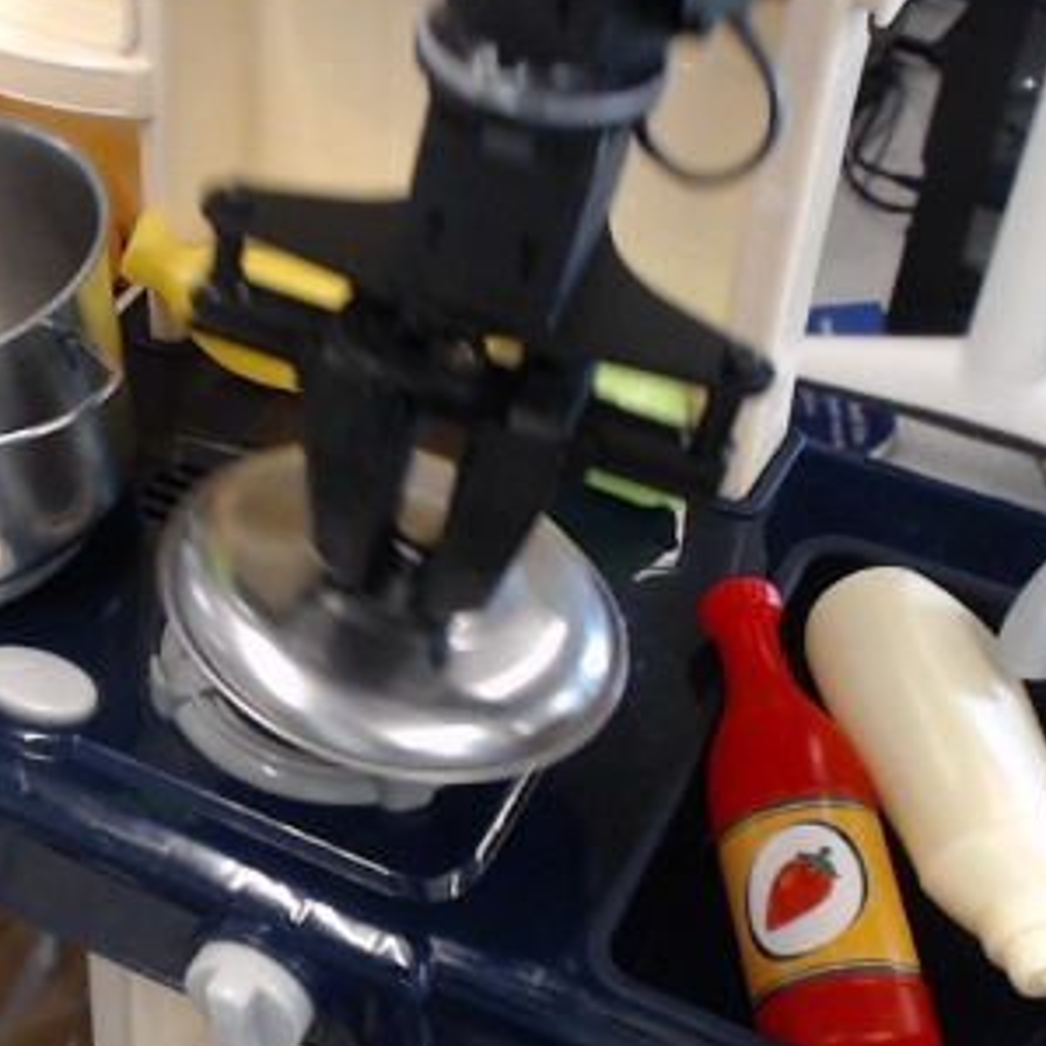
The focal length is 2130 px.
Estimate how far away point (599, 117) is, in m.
0.32
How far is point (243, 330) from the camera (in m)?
0.38
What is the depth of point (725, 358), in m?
0.36
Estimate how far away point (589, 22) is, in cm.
31.2
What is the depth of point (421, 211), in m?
0.35
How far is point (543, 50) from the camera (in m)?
0.32
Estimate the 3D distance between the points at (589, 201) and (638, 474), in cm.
5.6
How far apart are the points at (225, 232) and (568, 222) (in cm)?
6.4
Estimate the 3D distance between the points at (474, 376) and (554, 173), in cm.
5.2
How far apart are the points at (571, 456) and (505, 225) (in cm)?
5.0
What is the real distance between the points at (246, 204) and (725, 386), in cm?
8.9
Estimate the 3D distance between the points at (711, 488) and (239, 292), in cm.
9.1
